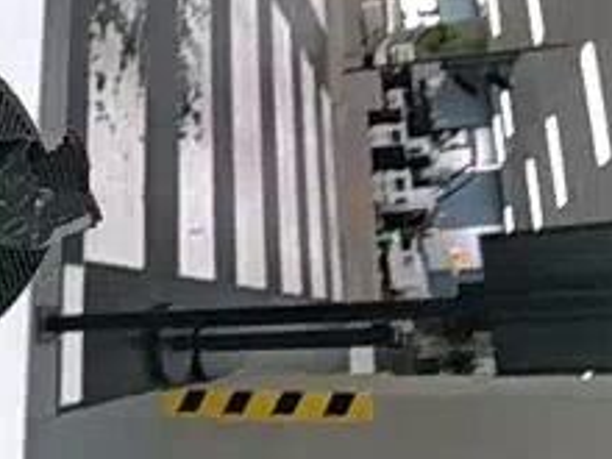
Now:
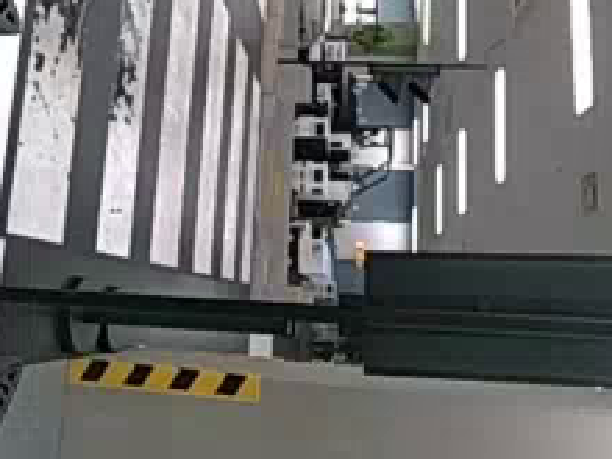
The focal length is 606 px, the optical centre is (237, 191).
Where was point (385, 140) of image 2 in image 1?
[466, 140]
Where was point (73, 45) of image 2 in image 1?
[134, 63]
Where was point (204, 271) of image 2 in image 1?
[294, 291]
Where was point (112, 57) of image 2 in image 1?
[175, 73]
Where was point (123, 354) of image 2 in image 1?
[220, 382]
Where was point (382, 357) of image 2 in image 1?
[518, 354]
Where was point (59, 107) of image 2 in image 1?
[126, 127]
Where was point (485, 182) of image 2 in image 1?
[585, 167]
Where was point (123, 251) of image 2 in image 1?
[208, 274]
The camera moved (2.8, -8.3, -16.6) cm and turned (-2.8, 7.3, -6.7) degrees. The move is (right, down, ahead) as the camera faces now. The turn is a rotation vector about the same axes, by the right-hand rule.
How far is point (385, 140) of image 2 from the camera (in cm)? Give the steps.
In image 1: (466, 140)
Lens distortion: small
Corrected for the turn = (466, 140) rotated by (2.8, -7.3, 6.7) degrees = (388, 134)
Disparity in y = 134 - 140 = -6 px, too small to triangulate
Depth ~ 1107.6 cm
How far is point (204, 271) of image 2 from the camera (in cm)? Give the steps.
In image 1: (294, 291)
Lens distortion: small
Corrected for the turn = (294, 291) rotated by (2.8, -7.3, 6.7) degrees = (206, 262)
Disparity in y = 262 - 271 = -9 px, too small to triangulate
Depth ~ 462.9 cm
